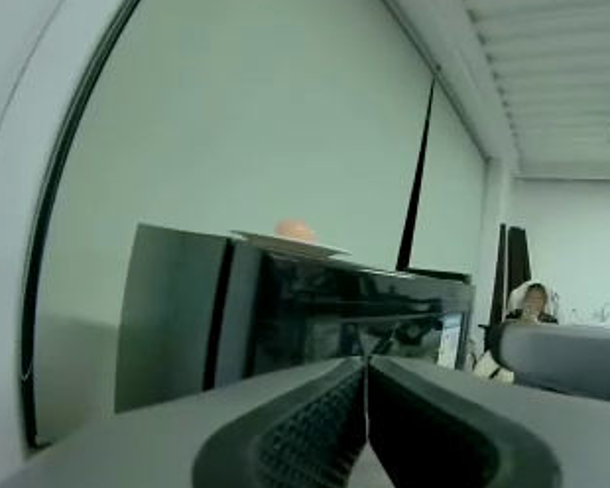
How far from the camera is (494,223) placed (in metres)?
3.020

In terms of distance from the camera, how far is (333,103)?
1.221 meters

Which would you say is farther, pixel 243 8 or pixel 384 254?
pixel 384 254

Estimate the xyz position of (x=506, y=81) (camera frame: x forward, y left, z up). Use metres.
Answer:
(2.103, -1.835, 1.514)

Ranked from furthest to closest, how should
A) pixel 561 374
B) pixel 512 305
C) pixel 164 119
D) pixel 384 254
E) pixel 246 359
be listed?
pixel 512 305
pixel 384 254
pixel 164 119
pixel 246 359
pixel 561 374

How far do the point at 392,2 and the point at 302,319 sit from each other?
6.491 feet

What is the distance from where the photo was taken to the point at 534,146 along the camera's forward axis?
2.976 meters

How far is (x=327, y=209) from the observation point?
1.275 meters

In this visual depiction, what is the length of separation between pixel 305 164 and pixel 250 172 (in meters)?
0.262

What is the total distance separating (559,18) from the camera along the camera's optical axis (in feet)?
4.059

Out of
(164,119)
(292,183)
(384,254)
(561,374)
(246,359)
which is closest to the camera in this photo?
(561,374)

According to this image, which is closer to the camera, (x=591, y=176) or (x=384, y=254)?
(x=384, y=254)

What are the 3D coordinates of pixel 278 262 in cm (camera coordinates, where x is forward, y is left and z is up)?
(17.5, 1.5, -1.1)

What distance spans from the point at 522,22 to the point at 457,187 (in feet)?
4.895

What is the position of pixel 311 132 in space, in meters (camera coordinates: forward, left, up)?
(1.152, -0.019, 0.447)

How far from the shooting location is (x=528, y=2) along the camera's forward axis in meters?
1.252

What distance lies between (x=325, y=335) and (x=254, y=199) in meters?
0.853

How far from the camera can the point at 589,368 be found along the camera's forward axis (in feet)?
0.272

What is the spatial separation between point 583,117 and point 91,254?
153.40 inches

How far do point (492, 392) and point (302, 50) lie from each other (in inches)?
50.35

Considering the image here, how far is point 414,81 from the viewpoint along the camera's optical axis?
5.663ft

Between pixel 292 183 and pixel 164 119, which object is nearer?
pixel 164 119

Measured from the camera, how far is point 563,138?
257.2 cm
